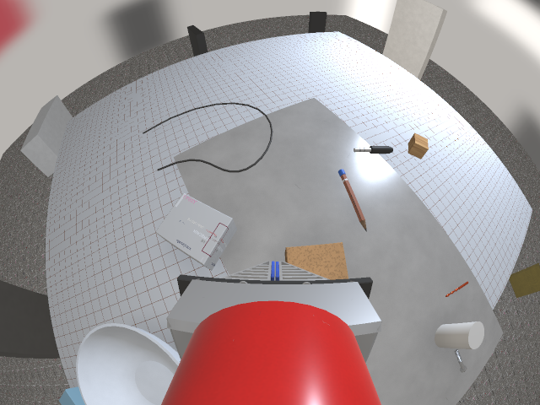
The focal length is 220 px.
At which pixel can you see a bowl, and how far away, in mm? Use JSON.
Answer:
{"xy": [124, 366], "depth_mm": 165}

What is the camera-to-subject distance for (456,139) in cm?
34.4

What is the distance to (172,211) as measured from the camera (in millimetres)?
233

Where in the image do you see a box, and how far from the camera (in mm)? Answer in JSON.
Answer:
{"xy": [197, 230], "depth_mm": 222}

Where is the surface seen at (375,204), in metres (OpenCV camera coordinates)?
(0.143, 0.003, 0.270)

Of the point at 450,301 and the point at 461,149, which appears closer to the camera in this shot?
the point at 450,301

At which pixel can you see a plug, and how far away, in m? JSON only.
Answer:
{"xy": [375, 149], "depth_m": 0.302}

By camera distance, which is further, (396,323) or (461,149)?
(461,149)

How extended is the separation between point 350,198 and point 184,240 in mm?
208

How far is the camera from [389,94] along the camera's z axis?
40.7 centimetres

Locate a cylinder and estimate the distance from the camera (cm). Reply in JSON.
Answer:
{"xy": [460, 335], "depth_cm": 13.8}

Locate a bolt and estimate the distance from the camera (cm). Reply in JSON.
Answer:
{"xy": [458, 359], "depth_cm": 15.3}

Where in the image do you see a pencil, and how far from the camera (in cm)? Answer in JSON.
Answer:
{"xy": [353, 198], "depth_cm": 26.5}

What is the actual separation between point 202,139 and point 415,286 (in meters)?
0.379

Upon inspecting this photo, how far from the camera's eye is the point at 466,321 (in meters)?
0.180

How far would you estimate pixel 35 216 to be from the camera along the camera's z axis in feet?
4.261

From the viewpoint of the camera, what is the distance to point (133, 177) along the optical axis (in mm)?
303

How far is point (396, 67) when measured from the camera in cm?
49.0

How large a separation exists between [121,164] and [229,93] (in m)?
0.251

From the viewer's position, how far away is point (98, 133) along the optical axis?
14.53 inches

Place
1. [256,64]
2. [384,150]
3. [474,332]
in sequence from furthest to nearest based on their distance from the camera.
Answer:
[256,64] > [384,150] > [474,332]

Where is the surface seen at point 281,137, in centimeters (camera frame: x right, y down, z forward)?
(1.8, -10.2, 32.9)

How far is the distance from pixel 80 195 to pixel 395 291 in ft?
1.691
